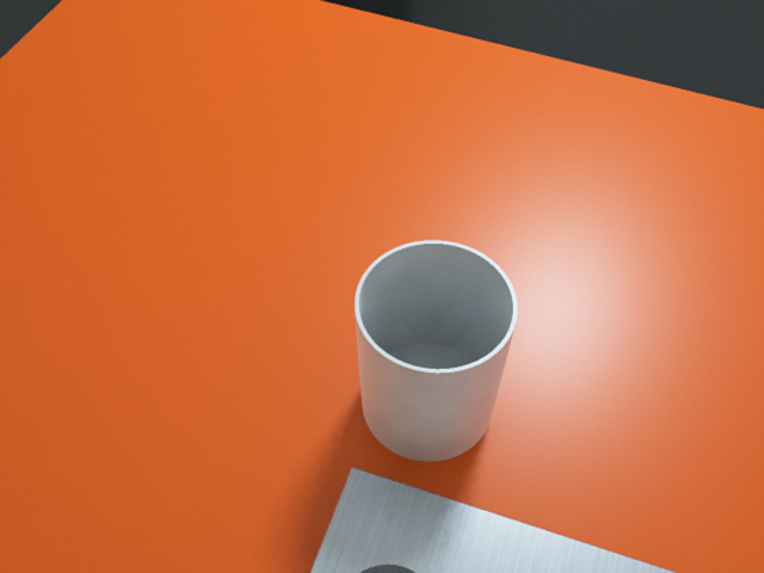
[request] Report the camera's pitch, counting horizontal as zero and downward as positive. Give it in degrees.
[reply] 53°
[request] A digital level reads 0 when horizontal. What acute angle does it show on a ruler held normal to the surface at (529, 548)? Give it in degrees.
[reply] 90°
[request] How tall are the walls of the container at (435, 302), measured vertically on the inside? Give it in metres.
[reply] 0.059 m
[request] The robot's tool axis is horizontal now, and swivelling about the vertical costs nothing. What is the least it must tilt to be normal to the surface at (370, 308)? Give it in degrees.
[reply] 1°
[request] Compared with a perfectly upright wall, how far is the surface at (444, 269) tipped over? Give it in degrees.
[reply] 1°
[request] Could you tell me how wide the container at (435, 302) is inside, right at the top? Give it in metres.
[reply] 0.048 m
